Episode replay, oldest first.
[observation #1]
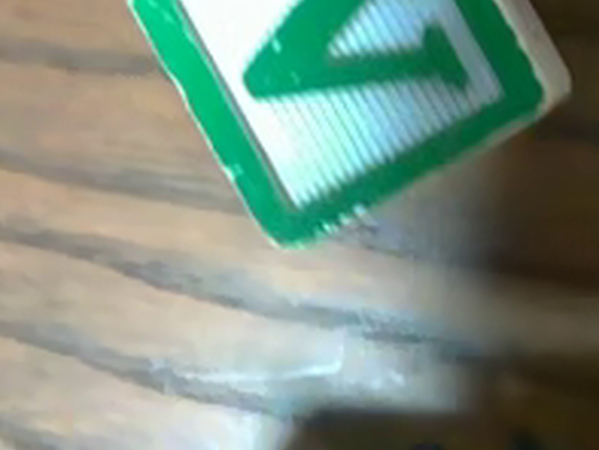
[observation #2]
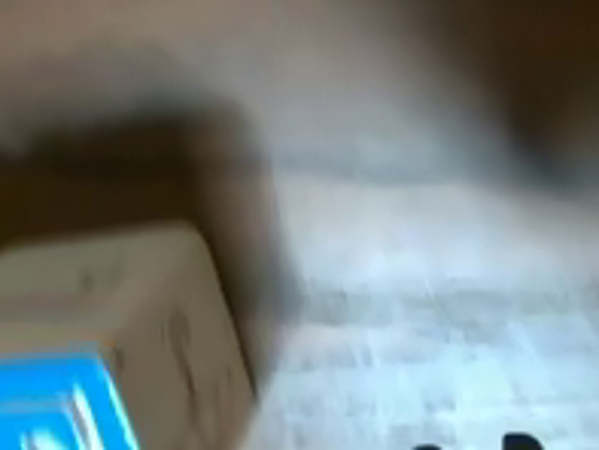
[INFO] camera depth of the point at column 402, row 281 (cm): 13
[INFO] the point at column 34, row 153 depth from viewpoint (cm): 13
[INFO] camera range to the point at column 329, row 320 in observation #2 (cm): 13
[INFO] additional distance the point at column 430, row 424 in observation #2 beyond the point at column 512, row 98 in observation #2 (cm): 2
